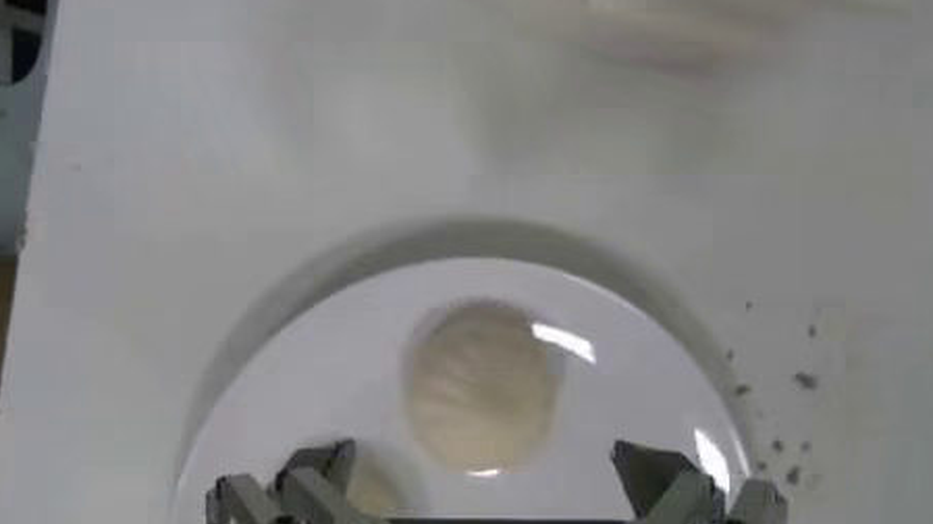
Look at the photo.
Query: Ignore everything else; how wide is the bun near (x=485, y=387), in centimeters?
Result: roughly 7.6 cm
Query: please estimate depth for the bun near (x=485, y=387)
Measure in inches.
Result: Somewhere near 13.3 in.
